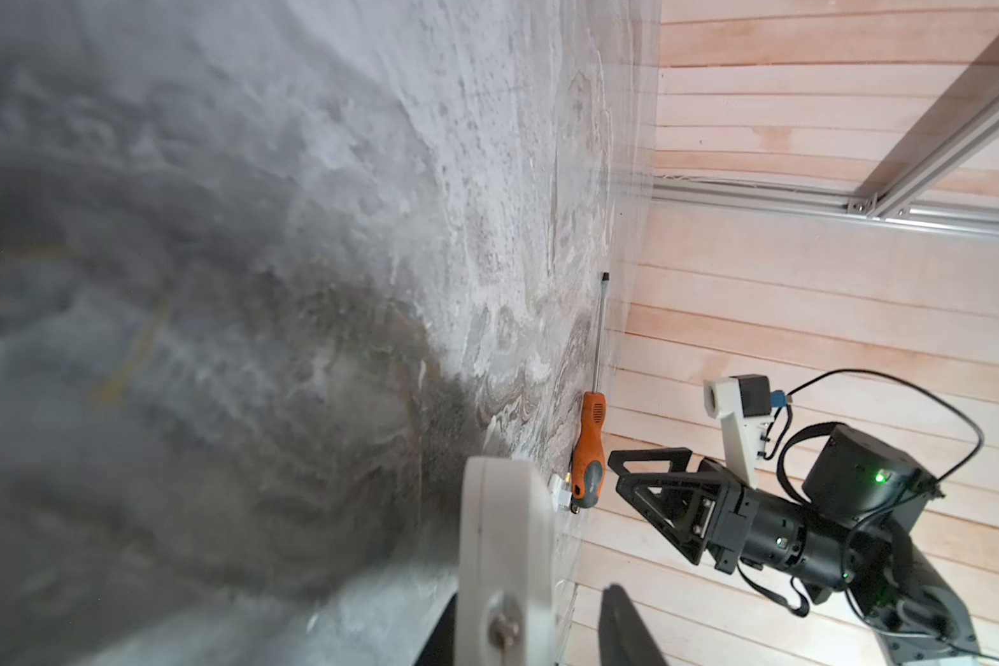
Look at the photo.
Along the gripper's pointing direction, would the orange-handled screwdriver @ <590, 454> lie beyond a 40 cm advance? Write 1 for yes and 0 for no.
0
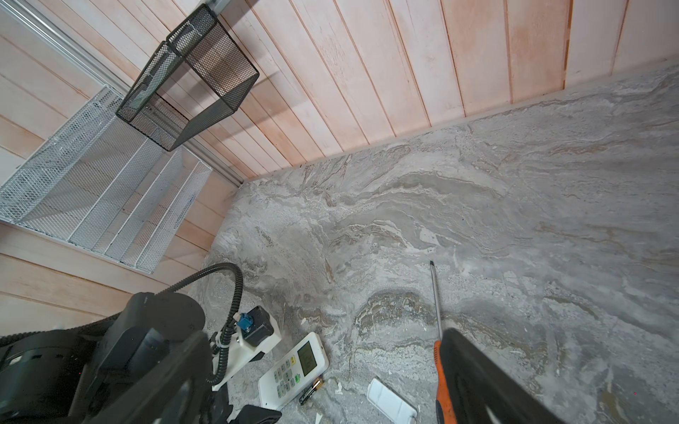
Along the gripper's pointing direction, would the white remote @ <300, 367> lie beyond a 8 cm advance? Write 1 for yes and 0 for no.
1
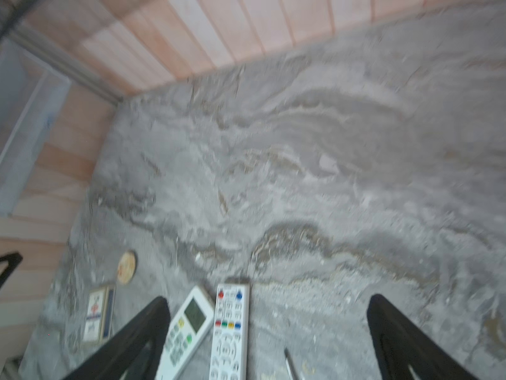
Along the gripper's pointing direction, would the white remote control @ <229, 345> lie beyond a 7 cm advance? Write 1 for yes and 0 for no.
1
